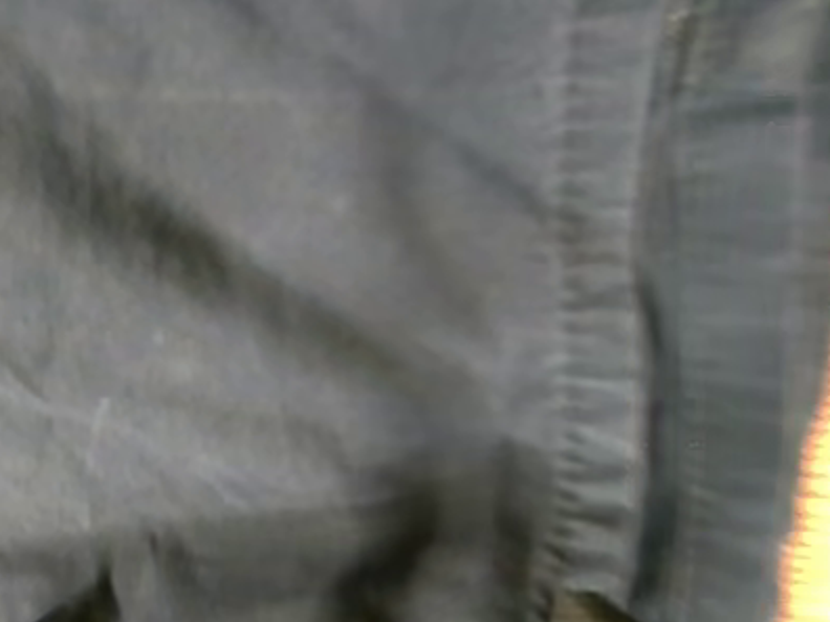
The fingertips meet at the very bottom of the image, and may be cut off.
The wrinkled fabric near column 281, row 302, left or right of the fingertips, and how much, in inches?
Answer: 0.5in to the left
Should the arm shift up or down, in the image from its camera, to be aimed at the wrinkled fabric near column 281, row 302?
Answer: up
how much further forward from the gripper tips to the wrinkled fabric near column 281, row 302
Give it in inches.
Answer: about 1.9in
